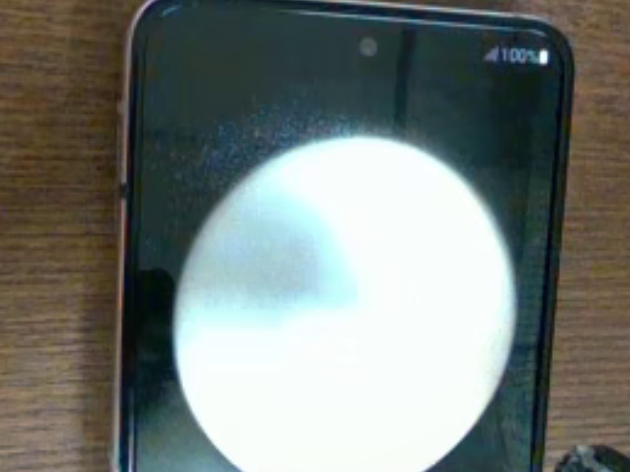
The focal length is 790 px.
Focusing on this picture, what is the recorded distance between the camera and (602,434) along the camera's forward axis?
0.155 metres

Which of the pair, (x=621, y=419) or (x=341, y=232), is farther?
(x=621, y=419)

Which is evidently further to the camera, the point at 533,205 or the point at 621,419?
the point at 621,419

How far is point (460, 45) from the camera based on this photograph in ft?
0.411

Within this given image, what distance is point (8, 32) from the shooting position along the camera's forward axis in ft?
0.354

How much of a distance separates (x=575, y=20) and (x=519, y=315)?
52mm

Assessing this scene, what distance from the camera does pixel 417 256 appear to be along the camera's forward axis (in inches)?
4.99

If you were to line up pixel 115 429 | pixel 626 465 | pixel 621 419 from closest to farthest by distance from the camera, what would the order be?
1. pixel 626 465
2. pixel 115 429
3. pixel 621 419

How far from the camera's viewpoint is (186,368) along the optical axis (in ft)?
0.380

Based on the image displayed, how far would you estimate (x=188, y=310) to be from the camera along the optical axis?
4.51 inches

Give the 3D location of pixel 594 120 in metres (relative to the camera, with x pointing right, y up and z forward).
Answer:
(0.049, 0.021, 0.147)

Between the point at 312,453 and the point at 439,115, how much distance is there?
56 mm

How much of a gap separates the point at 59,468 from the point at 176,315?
0.031 meters

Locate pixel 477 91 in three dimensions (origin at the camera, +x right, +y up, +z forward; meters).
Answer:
(0.025, 0.023, 0.128)

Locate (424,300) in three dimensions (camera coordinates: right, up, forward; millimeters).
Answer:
(17, -10, 128)

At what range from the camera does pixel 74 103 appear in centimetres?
11.2

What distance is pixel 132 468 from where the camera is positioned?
0.116m

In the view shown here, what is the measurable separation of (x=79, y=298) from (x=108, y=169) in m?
0.020

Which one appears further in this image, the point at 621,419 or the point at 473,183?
the point at 621,419

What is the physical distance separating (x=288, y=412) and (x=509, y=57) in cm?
6.5

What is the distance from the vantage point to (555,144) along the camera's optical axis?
0.134 metres

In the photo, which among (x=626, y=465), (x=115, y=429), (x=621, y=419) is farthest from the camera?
(x=621, y=419)

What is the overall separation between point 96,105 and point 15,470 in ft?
0.185
